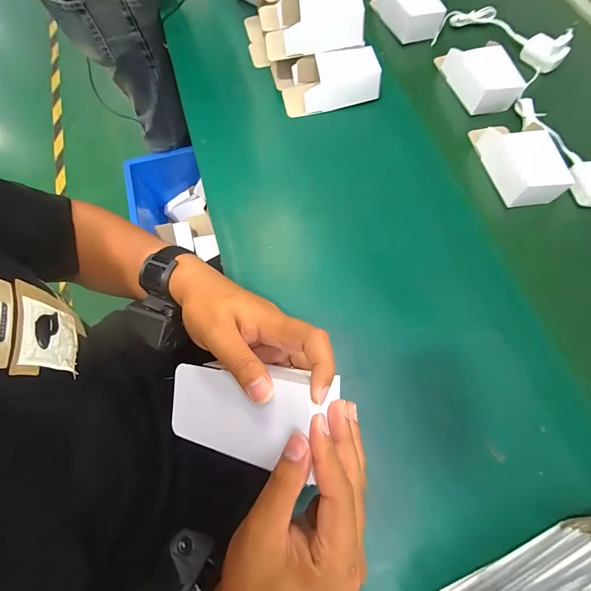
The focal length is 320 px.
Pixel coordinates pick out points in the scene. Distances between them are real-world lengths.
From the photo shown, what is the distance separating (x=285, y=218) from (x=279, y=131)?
5.44 inches

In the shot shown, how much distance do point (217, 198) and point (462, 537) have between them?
1.805 ft

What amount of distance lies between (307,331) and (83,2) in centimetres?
75.6

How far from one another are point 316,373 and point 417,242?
37.7 centimetres

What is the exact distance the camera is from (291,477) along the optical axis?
7.77 inches

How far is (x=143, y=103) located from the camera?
2.596ft

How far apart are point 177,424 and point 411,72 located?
2.174 ft

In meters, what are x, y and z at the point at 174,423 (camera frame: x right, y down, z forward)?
(-0.107, 0.114, 0.284)

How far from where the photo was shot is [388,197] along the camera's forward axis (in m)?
0.523

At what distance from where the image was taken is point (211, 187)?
541 millimetres

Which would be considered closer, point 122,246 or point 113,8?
point 122,246

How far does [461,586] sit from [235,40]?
833 mm

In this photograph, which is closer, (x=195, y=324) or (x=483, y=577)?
(x=195, y=324)

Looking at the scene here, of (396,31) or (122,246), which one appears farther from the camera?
(396,31)

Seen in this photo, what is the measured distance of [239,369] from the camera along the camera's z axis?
9.01 inches

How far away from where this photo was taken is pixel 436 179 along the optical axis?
49.7cm

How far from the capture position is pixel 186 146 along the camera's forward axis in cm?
98.4

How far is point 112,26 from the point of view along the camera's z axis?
2.014 ft

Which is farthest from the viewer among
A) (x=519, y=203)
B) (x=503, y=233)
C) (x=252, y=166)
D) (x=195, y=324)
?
(x=252, y=166)

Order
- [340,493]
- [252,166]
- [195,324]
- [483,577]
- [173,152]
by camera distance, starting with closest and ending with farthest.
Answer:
[340,493], [195,324], [483,577], [252,166], [173,152]

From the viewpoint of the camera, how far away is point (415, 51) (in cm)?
57.5

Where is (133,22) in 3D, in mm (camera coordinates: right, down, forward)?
(-310, -521, 612)

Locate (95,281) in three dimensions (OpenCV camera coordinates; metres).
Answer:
(-0.221, -0.015, 0.354)
